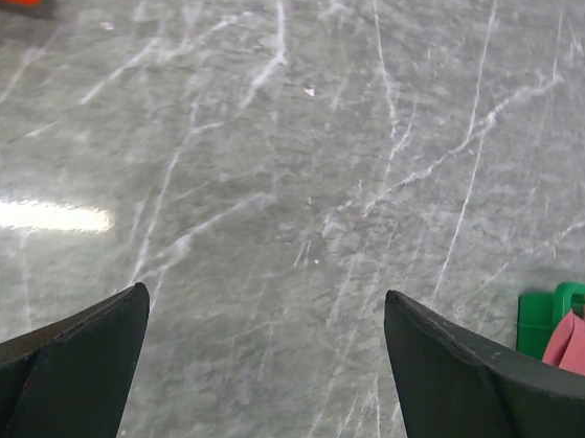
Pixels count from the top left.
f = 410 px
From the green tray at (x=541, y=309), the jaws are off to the left as seen in the photo.
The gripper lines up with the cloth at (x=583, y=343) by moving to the right.
